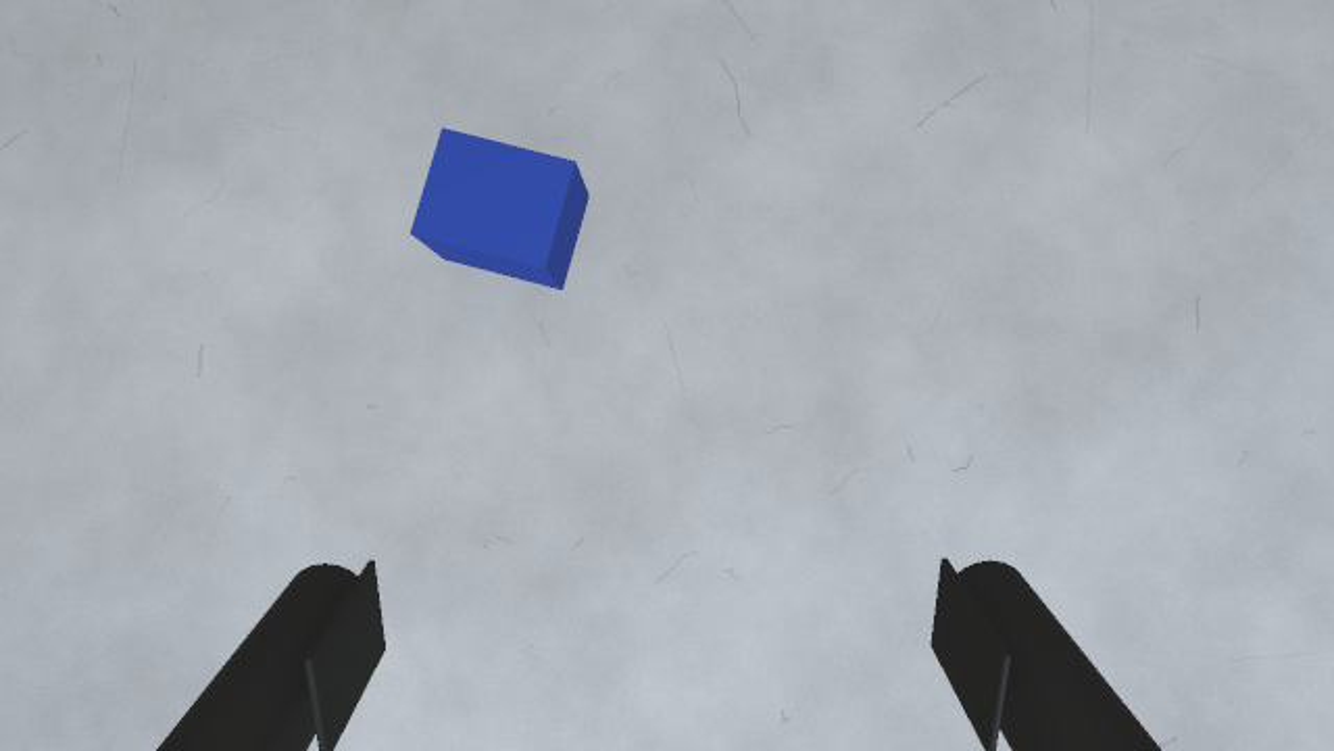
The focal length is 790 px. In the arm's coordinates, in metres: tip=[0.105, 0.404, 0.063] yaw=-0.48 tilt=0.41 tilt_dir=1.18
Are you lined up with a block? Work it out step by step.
Block: at (501, 209)
Where the gripper would land: (675, 521)
Error right in the image ≈ -0.047 m
Error up in the image ≈ 0.086 m
Image right, in the arm's axes = (cos(yaw), sin(yaw)) = (cos(-0.48), sin(-0.48)) = (0.887, -0.462)
Image up, in the arm's axes = (-sin(yaw), cos(yaw)) = (0.462, 0.887)
Move = error right × image right + error up × image up = -0.047 × (0.887, -0.462) + 0.086 × (0.462, 0.887) = (-0.002, 0.098) m
New position = tip + move = (0.105, 0.404) + (-0.002, 0.098) = (0.103, 0.502) m
Distance to move = √((-0.002)² + 0.098²) = 0.098 m
Lined up (within 0.02 m)? 0.098 ≥ 0.02, so no
